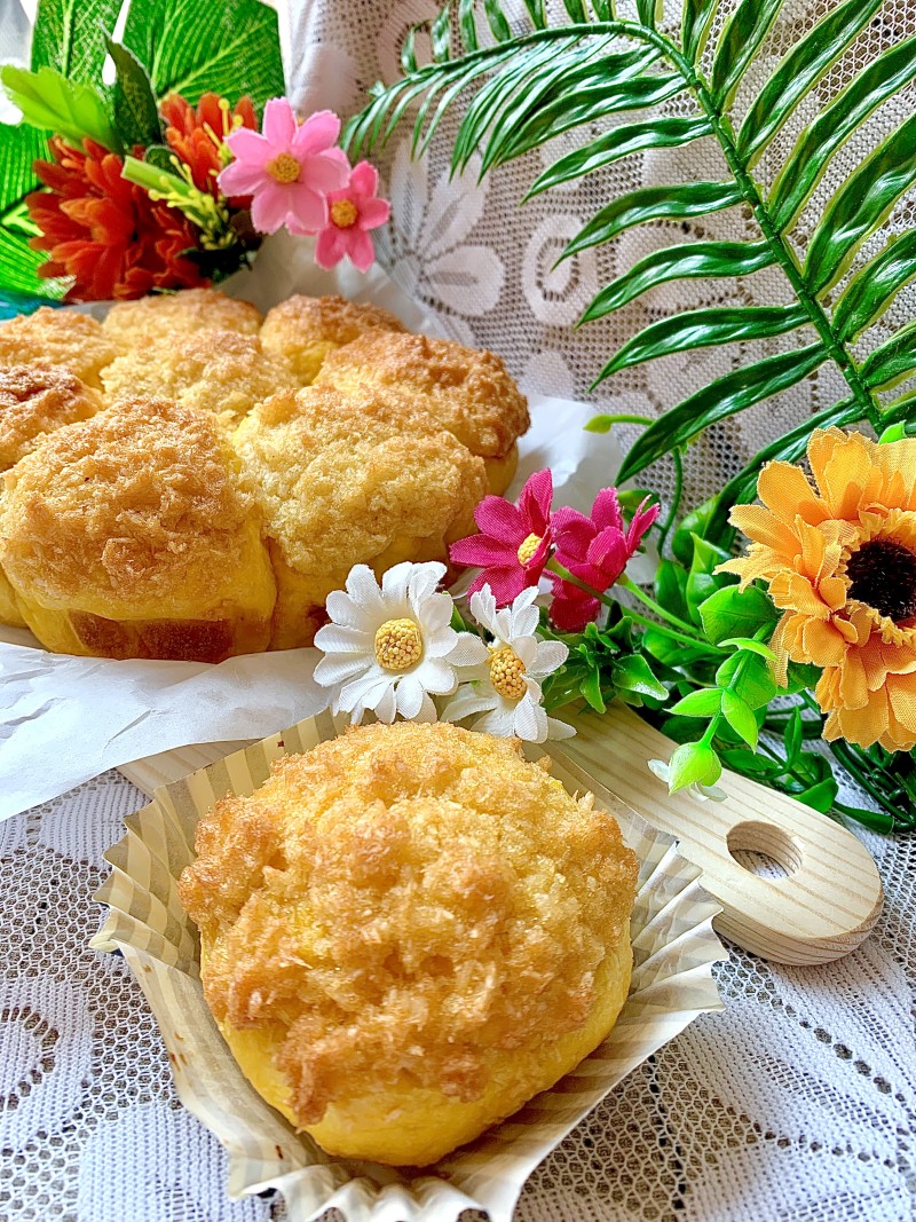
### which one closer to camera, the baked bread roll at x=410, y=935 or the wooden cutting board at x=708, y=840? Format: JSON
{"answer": "baked bread roll"}

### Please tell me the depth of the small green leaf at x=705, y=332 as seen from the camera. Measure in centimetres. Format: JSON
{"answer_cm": 37.3}

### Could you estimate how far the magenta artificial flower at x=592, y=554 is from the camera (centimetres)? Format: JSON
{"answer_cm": 33.6}

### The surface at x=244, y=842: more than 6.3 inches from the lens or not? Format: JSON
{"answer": true}

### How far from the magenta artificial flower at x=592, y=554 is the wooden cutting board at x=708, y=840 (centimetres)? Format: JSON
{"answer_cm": 6.6}

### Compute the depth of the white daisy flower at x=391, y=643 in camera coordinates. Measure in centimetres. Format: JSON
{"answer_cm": 33.6}

